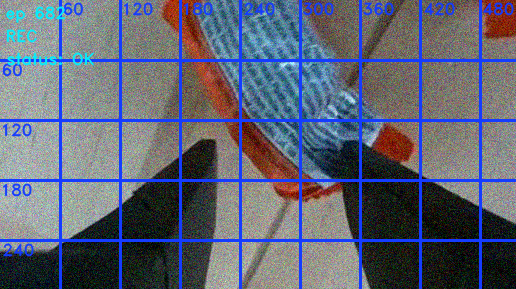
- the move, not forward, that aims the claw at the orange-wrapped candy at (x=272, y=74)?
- 0.5 centimetres to the left / 2.7 centimetres up
